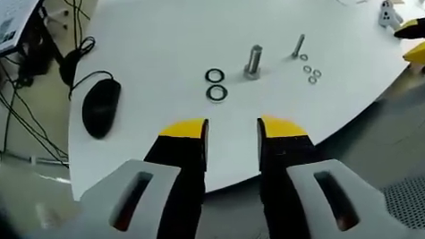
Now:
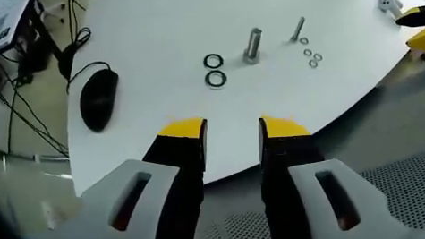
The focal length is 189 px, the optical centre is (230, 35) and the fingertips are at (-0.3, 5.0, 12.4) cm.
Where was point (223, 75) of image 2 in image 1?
[224, 90]
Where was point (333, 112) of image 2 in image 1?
[334, 126]
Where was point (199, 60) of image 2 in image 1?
[200, 74]
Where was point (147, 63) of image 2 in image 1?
[149, 75]
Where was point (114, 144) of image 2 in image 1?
[115, 151]
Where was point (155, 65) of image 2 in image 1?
[157, 78]
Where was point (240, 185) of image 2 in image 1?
[240, 198]
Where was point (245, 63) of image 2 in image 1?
[246, 78]
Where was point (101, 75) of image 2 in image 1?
[104, 84]
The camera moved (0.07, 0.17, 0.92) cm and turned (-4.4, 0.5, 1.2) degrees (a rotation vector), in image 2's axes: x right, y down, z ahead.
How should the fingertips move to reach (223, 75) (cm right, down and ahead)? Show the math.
In image 1: (224, 90)
Lens distortion: small
Corrected for the turn = (224, 90) rotated by (4.4, -0.5, -1.2) degrees = (223, 75)
Parallax in x = 223 − 223 = 0 px, too small to triangulate
Estimated depth ≈ 31.3 cm
Right of the camera ≈ -1.2 cm
Down from the camera ≈ 6.9 cm
From the fingertips = (right, down, depth) − fingertips = (-1.2, 6.9, 31.3) − (-0.3, 5.0, 12.4) = (-0.9, 1.9, 18.9) cm
Would the fingertips close on that exact spot? no
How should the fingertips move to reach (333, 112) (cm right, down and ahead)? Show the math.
In image 1: (334, 126)
Lens distortion: too large to triangulate
Estimated depth ≈ 26.8 cm
Right of the camera ≈ 17.5 cm
Down from the camera ≈ 13.1 cm
From the fingertips = (right, down, depth) − fingertips = (17.5, 13.1, 26.8) − (-0.3, 5.0, 12.4) = (17.8, 8.1, 14.4) cm
Would the fingertips close on that exact spot? no
